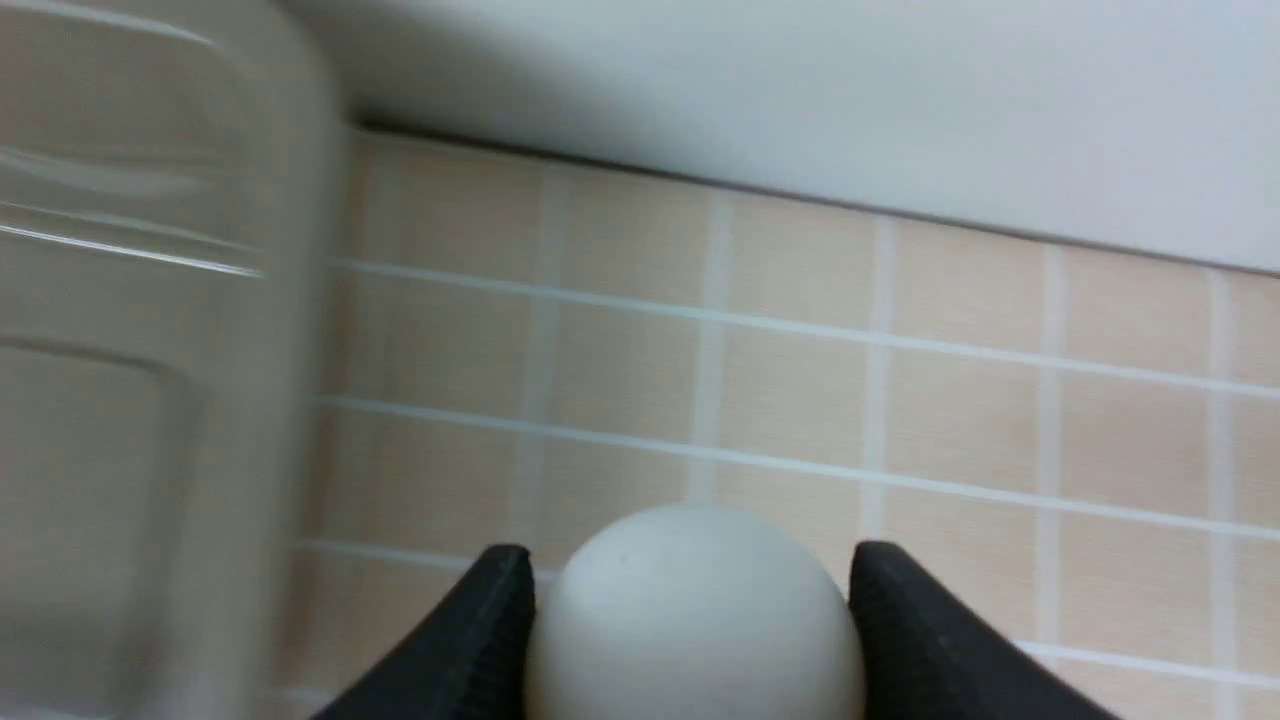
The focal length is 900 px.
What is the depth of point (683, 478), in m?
0.244
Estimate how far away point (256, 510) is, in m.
0.232
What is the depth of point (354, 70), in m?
0.248
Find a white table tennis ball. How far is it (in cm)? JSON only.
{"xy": [695, 628], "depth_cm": 9.0}
